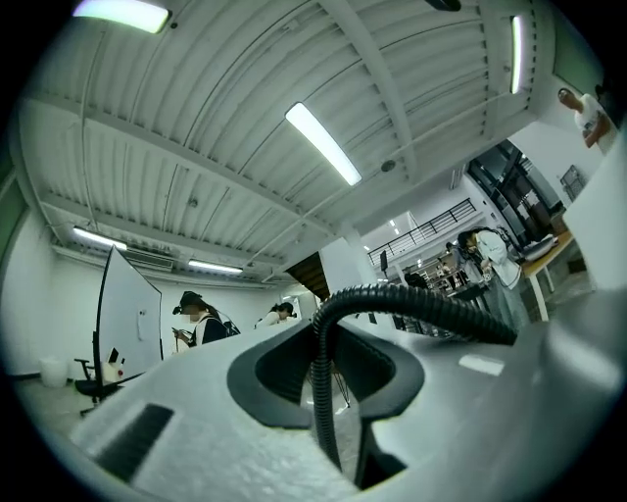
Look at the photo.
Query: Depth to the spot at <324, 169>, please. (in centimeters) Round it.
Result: That's 189 centimeters.
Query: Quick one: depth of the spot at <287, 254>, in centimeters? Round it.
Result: Somewhere near 379 centimeters.
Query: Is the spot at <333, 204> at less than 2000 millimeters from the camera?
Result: no
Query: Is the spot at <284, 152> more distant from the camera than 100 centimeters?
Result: yes
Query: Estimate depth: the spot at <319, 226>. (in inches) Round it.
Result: It's 108 inches away.
